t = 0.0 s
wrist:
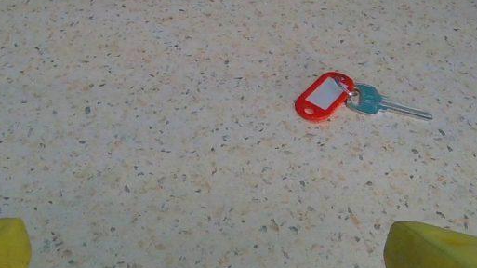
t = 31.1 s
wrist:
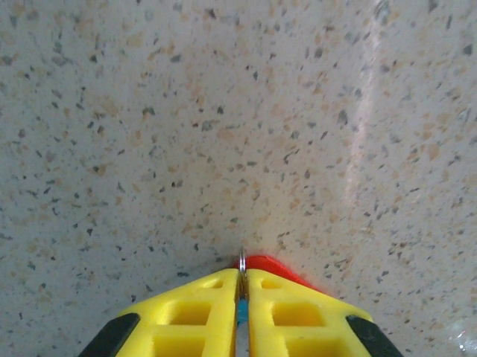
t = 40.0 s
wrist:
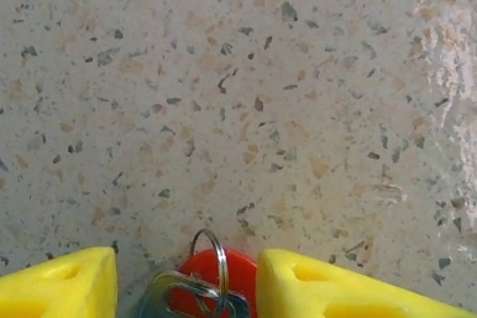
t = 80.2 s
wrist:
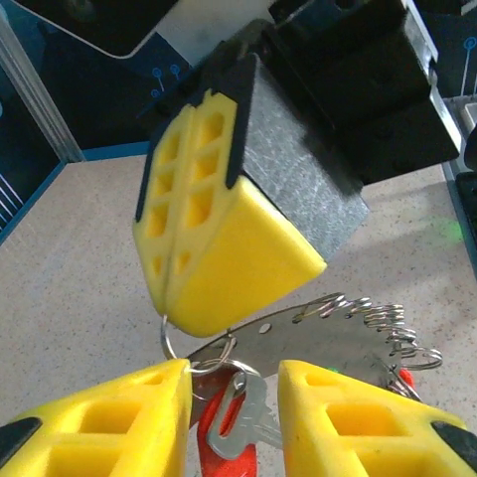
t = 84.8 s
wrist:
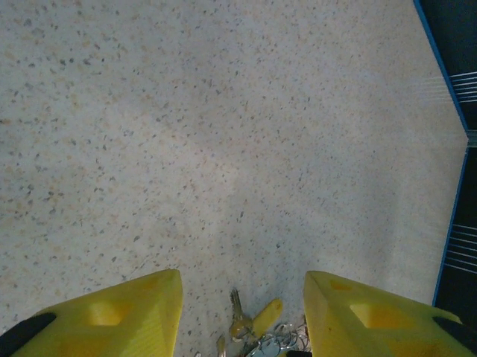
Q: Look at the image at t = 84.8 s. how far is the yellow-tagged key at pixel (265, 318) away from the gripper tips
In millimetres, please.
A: Around 222 mm to the yellow-tagged key at pixel (265, 318).
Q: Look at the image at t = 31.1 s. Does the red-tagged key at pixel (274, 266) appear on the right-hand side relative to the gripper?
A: Yep
